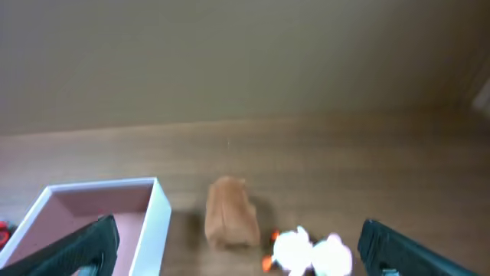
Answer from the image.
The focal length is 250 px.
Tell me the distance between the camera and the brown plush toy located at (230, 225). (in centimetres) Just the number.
35.3

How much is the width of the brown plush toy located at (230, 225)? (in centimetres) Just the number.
7.8

